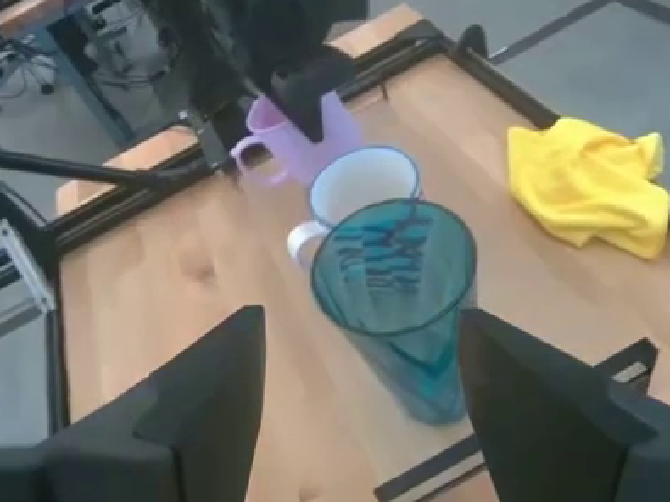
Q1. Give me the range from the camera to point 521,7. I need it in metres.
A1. 2.301m

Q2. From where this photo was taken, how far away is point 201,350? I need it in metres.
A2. 0.076m

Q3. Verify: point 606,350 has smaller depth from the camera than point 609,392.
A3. no

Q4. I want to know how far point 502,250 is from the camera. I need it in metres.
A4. 0.643m

